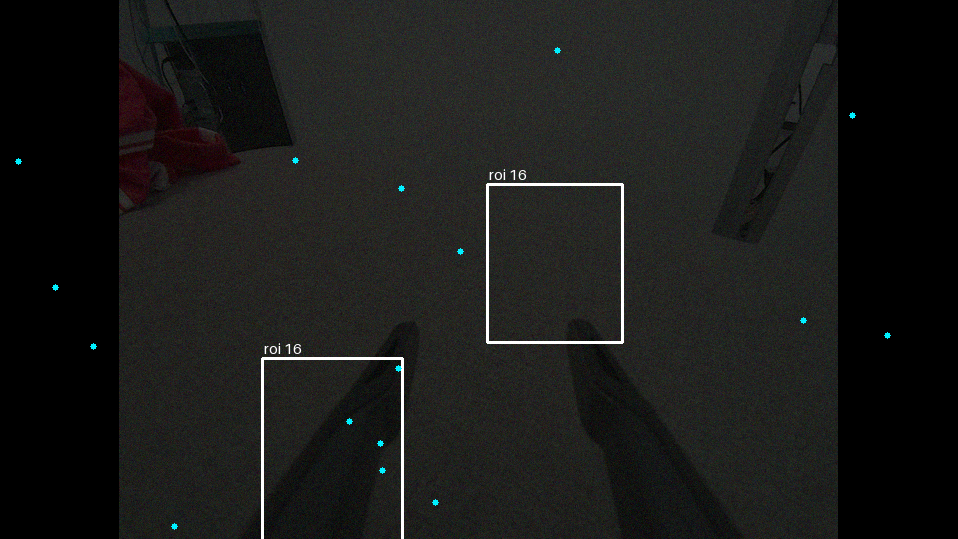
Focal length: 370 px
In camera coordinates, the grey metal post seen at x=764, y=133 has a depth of 46.9 cm.
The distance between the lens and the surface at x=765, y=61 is 43.6 cm.
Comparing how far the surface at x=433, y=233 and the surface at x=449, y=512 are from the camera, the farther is the surface at x=433, y=233.
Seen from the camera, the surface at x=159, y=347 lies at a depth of 17.6 cm.
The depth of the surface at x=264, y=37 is 86.8 cm.
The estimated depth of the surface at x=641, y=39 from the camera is 49.7 cm.
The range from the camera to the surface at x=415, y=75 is 71.6 cm.
